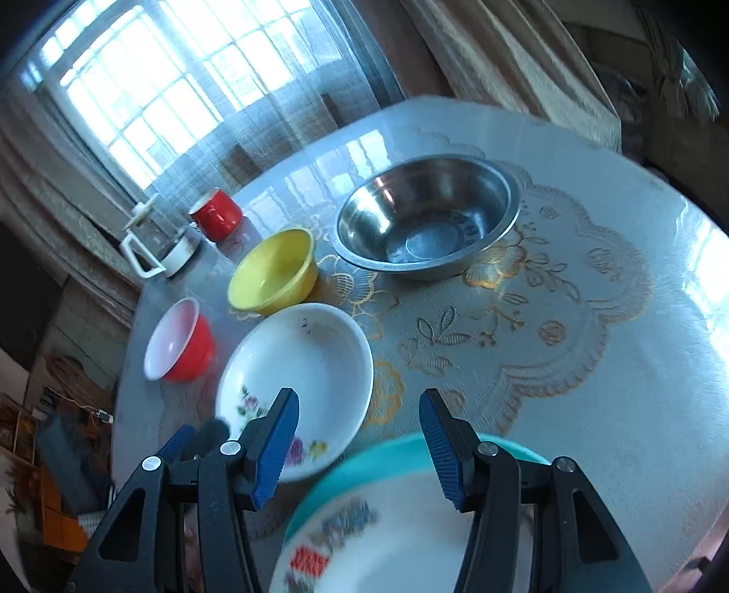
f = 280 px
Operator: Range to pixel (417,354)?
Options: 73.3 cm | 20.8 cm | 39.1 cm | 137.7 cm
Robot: 20.8 cm
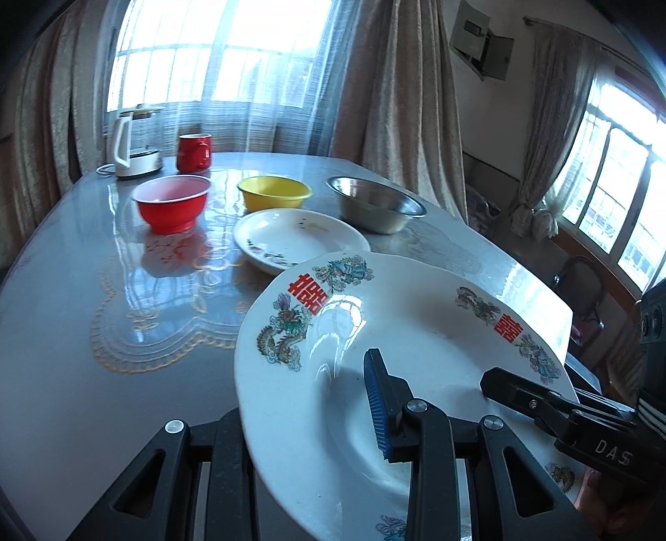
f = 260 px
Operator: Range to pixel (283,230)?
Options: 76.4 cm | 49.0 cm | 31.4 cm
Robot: 31.4 cm
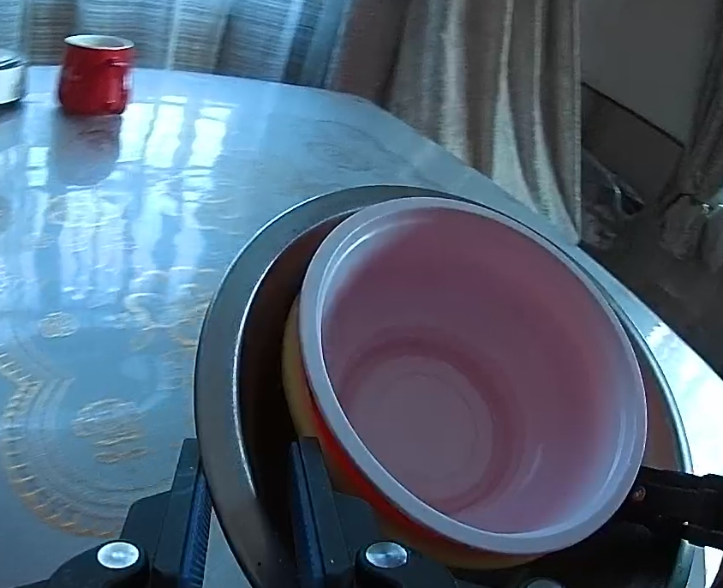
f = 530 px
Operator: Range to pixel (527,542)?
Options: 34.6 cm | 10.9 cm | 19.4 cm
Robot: 10.9 cm
